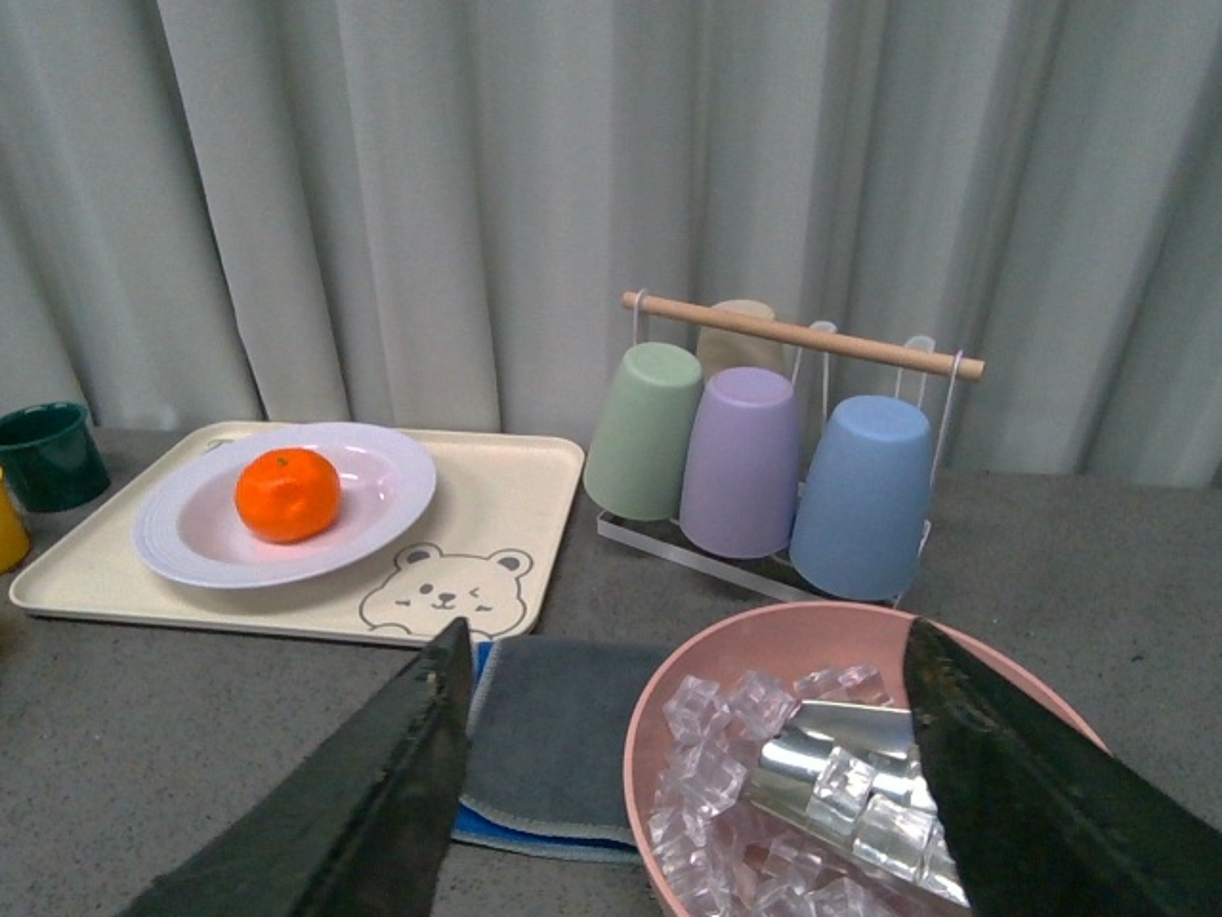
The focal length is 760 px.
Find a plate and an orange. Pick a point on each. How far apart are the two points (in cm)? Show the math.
Plate: pixel (193, 539), depth ≈ 56.2 cm
Orange: pixel (287, 495), depth ≈ 56.3 cm
Offset in the image plane ≈ 7.8 cm
Depth offset = 56.3 - 56.2 = 0.1 cm
Straight-line distance = √(offset in the image plane² + depth offset²) = √(7.8² + 0.1²) = 7.8 cm
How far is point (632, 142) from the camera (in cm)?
56.8
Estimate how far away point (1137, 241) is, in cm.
58.4
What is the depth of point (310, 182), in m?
0.629
